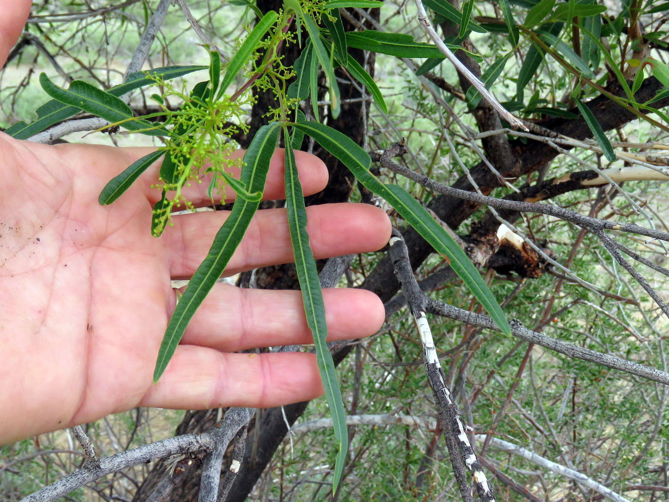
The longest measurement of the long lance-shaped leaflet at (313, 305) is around 128 mm.
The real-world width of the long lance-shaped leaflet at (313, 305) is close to 7 mm.
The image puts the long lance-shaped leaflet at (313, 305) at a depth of 237 mm.
